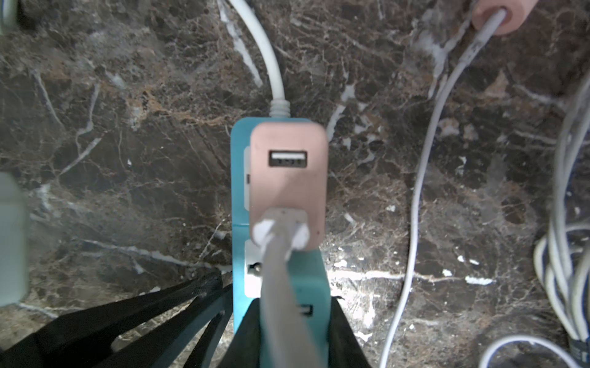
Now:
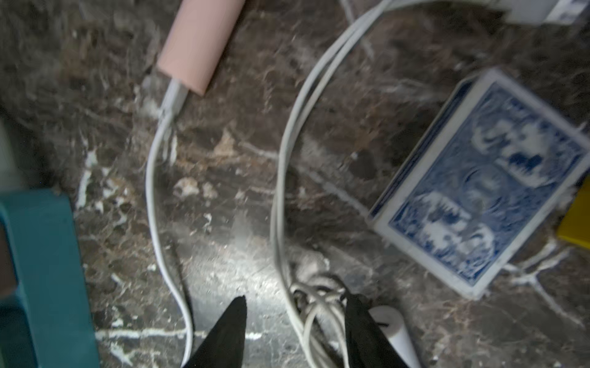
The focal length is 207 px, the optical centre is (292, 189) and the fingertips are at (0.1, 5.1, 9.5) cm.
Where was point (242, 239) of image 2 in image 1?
[494, 183]
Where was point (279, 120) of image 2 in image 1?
[561, 64]
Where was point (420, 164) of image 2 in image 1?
out of view
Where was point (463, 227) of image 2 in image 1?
out of view
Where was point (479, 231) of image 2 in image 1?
out of view
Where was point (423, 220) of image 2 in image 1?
out of view
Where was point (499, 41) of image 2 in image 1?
out of view
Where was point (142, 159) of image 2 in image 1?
[405, 96]
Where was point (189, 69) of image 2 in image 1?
out of view
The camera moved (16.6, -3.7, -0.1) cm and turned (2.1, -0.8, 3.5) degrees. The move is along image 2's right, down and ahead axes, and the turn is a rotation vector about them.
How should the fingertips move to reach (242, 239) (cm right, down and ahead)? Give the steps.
In image 1: (494, 183)
Lens distortion: small
With the camera's turn undone = (494, 183) rotated by (-2.1, 0.8, -3.5) degrees = (499, 178)
Disparity in x = 499 - 242 = 257 px
Pixels from centre = 499 - 292 = 207 px
Depth = (focal length * move right - pixels from centre * move ahead) / disparity = (207 * 16.6 - 207 * (-0.1)) / 257 = (3436.2 - (-20.7)) / 257 = 3456.9 / 257 = 13.5 cm
Right of the camera ~ -3.2 cm
Down from the camera ~ 3.1 cm
From the fingertips = (right, down, depth) - fingertips = (-3.2, 3.1, 13.5) - (0.1, 5.1, 9.5) = (-3.3, -2.0, 4.0) cm
Between the fingers? no
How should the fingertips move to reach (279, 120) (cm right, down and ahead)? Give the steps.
In image 1: (561, 64)
Lens distortion: small
With the camera's turn undone = (561, 64) rotated by (-2.1, 0.8, -3.5) degrees = (555, 56)
Disparity in x = 555 - 279 = 276 px
Pixels from centre = 555 - 292 = 263 px
Depth = (focal length * move right - pixels from centre * move ahead) / disparity = (207 * 16.6 - 263 * (-0.1)) / 276 = (3436.2 - (-26.3)) / 276 = 3462.5 / 276 = 12.5 cm
Right of the camera ~ -0.8 cm
Down from the camera ~ -3.9 cm
From the fingertips = (right, down, depth) - fingertips = (-0.8, -3.9, 12.5) - (0.1, 5.1, 9.5) = (-0.9, -9.0, 3.0) cm
Between the fingers? no
